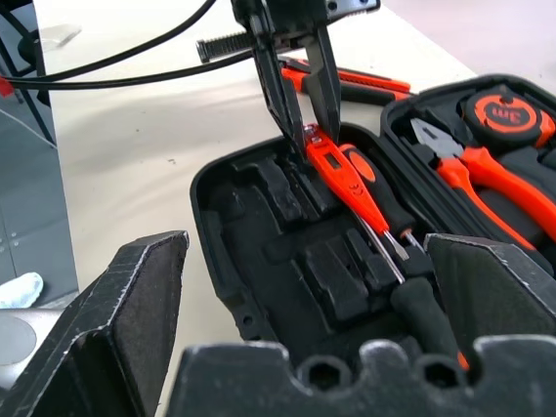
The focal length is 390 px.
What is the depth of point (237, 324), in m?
0.20
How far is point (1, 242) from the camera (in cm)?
131.0
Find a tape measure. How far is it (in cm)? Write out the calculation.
Location: (499, 117)
Edges: (469, 99), (541, 146)
Apparent span = √((541 − 469)² + (146 − 99)²) = 86 px
True span ≈ 6.4 cm
Distance = focal length × true span / apparent span = 390 × 6.4 / 86 = 29.0 cm
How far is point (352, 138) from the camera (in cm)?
29.0
